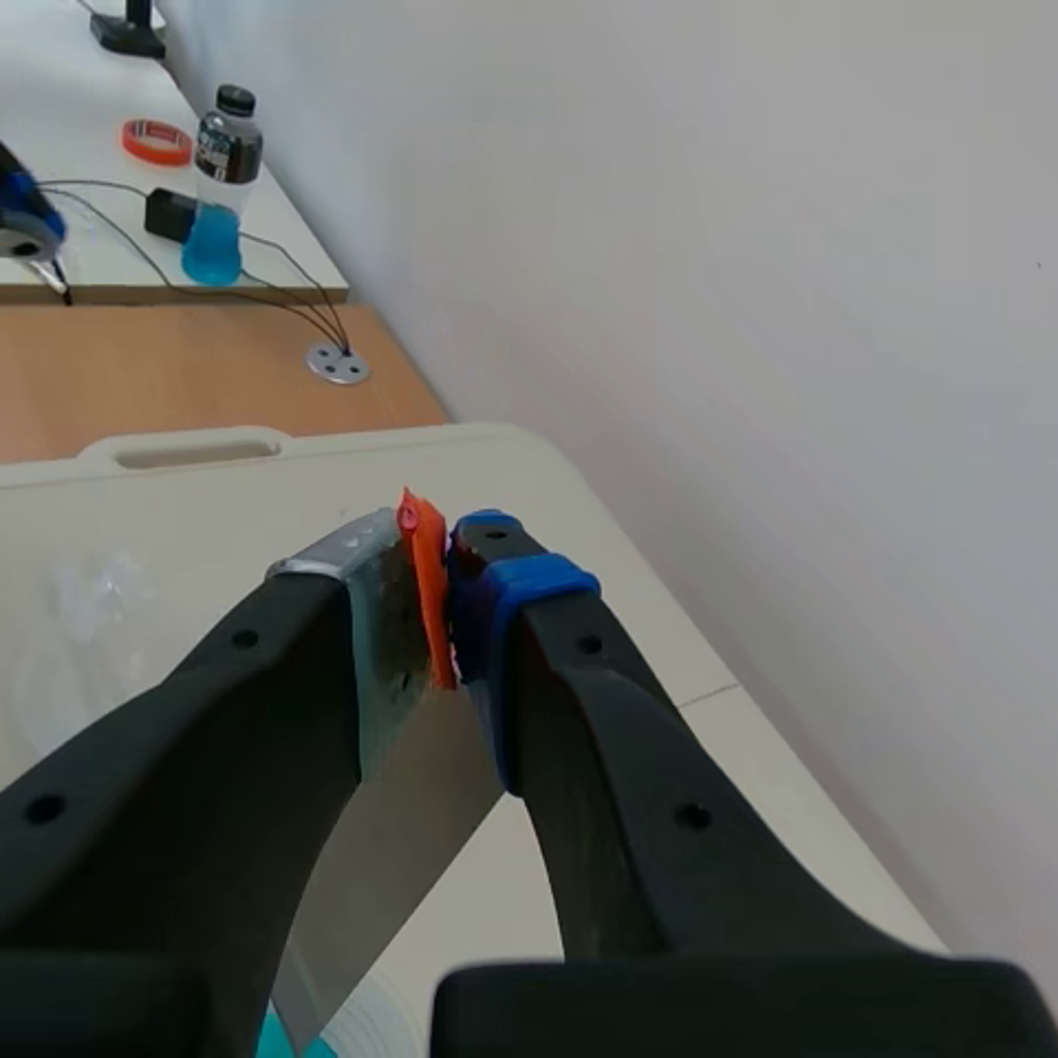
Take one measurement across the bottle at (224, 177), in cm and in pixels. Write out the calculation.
Physical size ≈ 22.4 cm
Edges: (207, 282), (239, 86)
Size in the image = √((239 − 207)² + (282 − 86)²) = 199 px
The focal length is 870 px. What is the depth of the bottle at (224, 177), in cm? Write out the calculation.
Distance = focal length × physical size ÷ size in the image = 870 × 22.4 ÷ 199 = 97.9 cm
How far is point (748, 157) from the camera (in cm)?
66.2
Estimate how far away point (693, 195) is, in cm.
70.7
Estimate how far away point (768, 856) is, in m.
0.062
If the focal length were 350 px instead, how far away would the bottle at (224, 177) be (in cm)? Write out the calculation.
Distance = focal length × physical size ÷ size in the image = 350 × 22.4 ÷ 199 = 39.4 cm
